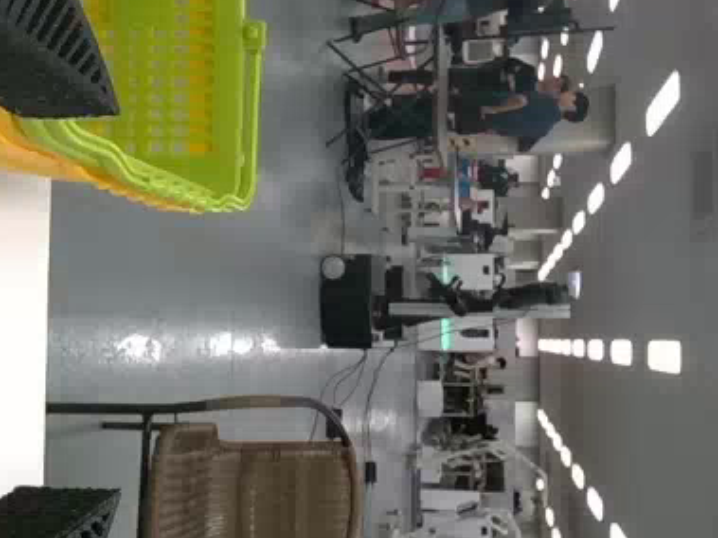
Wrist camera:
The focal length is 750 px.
Prompt: distance from camera to point (495, 95)? Measure in centimetres. No need to be exact. Format: JSON
Response: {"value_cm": 549}

Prompt: Range to point (300, 427)? Measure in centimetres. No need to be exact. Format: JSON
Response: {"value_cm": 425}

Prompt: what is distance of point (502, 379) to the camera
Measure in centimetres. No need to be exact. Format: JSON
Response: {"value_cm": 874}

Prompt: For this image, determine the depth of point (537, 224). Measure in centimetres. No need to be exact. Format: JSON
Response: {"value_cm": 871}

Prompt: Point (264, 298) is further than point (194, 78) by how much? Measure in centimetres. No need to be exact. Format: JSON
Response: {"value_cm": 304}

Prompt: Compute the norm of the vector from point (502, 379) to point (300, 427). Measure in centimetres. No need to be exact. Format: JSON
Response: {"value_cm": 495}

Prompt: Tell me the distance from the camera to point (717, 124). Measure in centimetres. No need to be exact. Format: JSON
Response: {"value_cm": 513}

Prompt: dist point (194, 78) to point (264, 298)? Measure in centimetres. No need to be exact. Format: JSON
Response: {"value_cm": 307}

